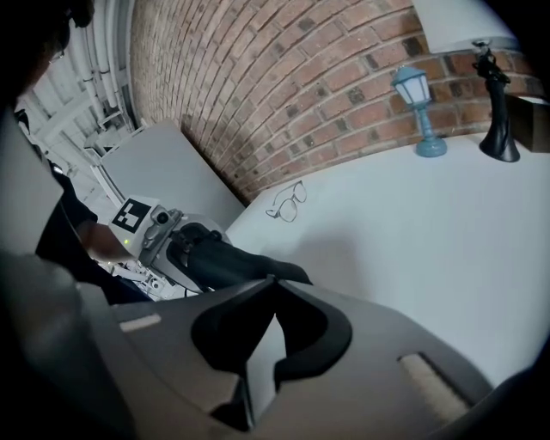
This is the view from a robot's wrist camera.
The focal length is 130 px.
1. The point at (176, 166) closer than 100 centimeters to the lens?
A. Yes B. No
A.
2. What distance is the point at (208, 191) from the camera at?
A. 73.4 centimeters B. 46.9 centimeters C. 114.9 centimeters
A.
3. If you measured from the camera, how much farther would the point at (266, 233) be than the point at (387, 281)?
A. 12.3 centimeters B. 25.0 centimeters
B.
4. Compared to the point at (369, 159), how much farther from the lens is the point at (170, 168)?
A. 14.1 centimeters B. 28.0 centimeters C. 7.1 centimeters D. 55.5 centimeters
B.
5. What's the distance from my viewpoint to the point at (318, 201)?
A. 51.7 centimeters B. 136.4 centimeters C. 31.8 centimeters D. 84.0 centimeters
C.
